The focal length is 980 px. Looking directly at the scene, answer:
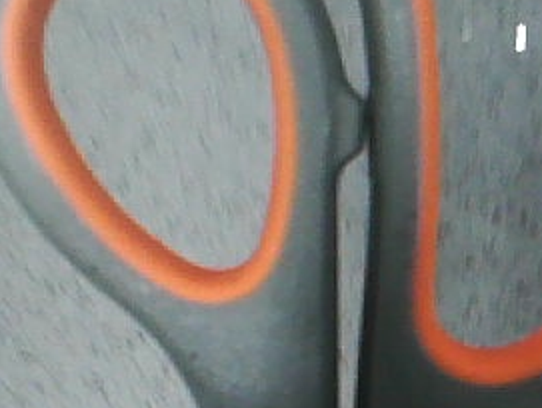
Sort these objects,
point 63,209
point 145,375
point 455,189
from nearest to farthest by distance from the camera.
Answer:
point 63,209 → point 455,189 → point 145,375

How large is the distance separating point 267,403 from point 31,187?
0.112 feet

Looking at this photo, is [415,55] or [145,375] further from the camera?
[145,375]

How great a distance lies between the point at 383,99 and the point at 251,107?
248mm

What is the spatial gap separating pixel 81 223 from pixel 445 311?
228 millimetres

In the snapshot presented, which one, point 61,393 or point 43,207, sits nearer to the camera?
point 43,207

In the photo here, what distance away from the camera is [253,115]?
352 mm

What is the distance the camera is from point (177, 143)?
0.366 meters

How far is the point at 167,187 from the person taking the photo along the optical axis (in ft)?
1.200

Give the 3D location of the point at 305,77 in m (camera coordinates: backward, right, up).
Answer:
(-0.100, 0.003, 0.013)

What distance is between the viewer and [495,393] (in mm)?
103

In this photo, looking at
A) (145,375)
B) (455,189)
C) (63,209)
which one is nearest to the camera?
(63,209)

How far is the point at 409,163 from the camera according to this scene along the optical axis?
104 millimetres

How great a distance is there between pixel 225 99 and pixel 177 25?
3.5 centimetres

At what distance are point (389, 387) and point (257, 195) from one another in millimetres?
245

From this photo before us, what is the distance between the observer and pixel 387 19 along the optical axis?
10.6 cm

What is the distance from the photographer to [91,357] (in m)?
0.373

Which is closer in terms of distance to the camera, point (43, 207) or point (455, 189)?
point (43, 207)

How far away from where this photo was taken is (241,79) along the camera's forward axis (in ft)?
1.168

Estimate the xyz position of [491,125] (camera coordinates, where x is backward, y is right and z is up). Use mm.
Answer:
(-312, 70, 25)

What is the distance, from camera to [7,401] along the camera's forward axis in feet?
1.276

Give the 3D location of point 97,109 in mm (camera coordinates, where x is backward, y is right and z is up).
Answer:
(-383, -65, 35)

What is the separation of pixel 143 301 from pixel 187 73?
27.0 centimetres
